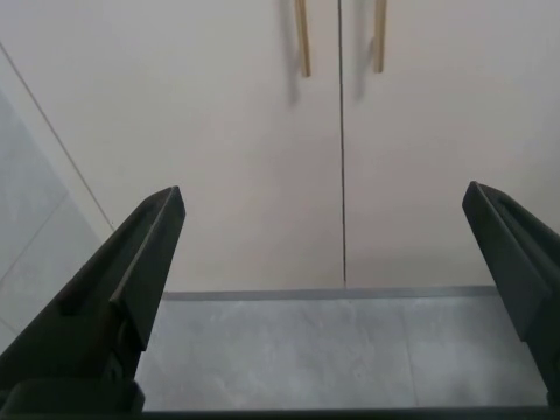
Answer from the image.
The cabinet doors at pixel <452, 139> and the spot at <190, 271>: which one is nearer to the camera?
Going with the cabinet doors at pixel <452, 139>.
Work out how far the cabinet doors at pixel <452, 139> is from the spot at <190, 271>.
Estimated: 54 cm.
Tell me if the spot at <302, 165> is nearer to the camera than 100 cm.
Yep.
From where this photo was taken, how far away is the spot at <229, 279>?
It's about 78 cm away.
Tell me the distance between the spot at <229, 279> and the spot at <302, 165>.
Roughly 33 cm in a straight line.
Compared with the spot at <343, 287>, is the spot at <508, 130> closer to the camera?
Yep.
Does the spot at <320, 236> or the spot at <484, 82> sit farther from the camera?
The spot at <320, 236> lies farther out.
